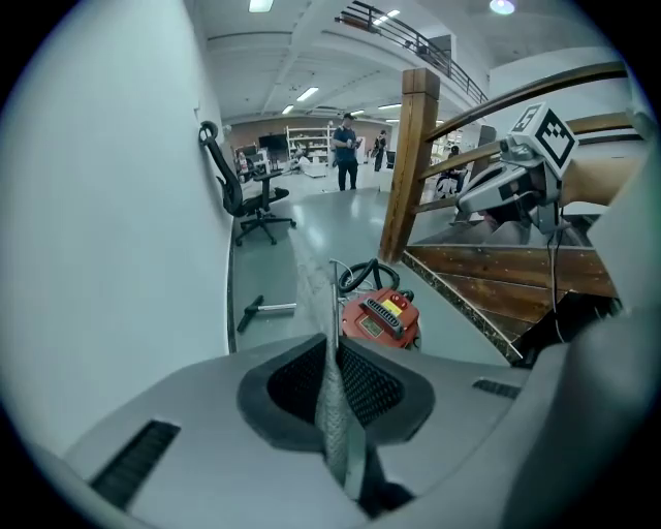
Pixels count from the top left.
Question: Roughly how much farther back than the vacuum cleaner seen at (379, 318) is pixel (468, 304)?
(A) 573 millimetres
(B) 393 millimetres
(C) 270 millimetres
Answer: B

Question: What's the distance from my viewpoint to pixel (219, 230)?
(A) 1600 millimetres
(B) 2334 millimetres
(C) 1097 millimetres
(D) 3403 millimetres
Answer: C

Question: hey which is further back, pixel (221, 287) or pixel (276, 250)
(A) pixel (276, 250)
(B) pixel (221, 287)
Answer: A

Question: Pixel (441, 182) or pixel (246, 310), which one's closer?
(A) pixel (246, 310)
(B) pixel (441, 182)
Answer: A

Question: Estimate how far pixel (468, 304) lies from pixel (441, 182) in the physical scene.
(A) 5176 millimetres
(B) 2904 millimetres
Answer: B

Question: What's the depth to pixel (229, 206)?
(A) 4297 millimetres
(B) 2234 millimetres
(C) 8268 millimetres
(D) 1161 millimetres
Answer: D

